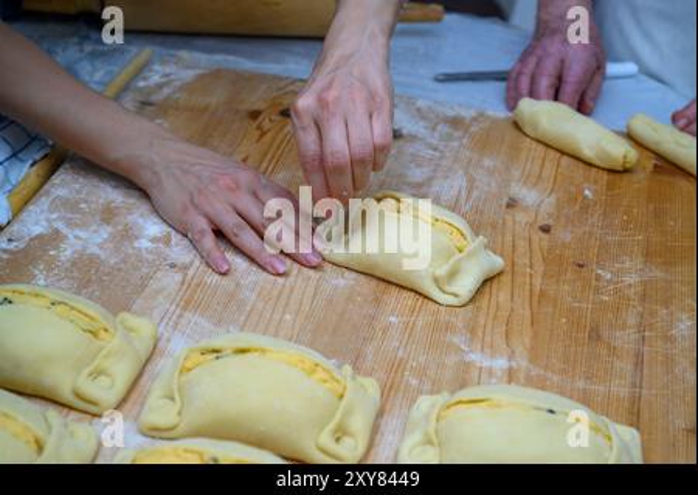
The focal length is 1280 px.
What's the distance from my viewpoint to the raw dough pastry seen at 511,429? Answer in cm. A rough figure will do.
82 centimetres
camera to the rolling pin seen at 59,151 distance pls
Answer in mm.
1065 millimetres
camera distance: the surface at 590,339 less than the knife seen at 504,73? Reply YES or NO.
YES
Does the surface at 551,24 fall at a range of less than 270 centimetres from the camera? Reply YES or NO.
YES
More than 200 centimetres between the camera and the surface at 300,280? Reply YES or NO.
NO
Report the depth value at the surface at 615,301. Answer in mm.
947 millimetres
